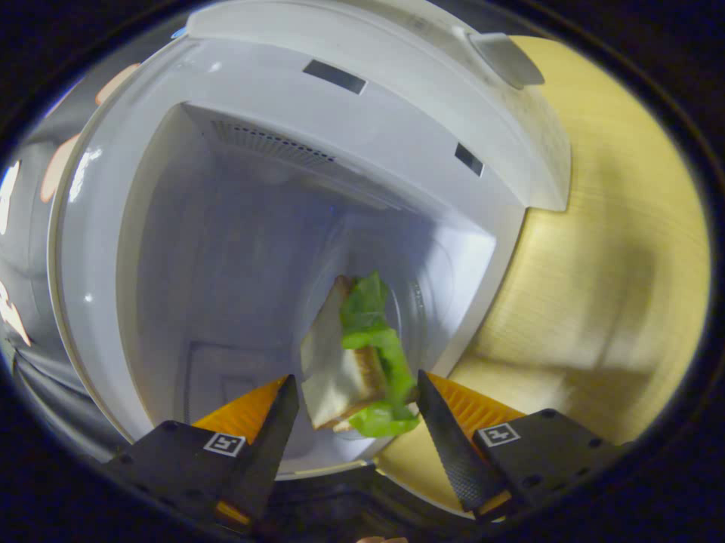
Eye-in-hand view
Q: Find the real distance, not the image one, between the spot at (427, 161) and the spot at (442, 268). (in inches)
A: Around 3.6 inches.
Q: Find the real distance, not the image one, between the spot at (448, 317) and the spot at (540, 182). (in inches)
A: Around 4.5 inches.
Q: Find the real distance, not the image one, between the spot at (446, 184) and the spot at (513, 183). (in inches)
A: Around 2.2 inches.
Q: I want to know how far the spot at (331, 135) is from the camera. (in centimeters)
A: Around 7.0 centimeters.
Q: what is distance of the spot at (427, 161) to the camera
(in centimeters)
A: I'd estimate 9.0 centimeters.
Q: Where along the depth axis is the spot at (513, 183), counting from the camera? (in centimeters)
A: Around 11.5 centimeters.
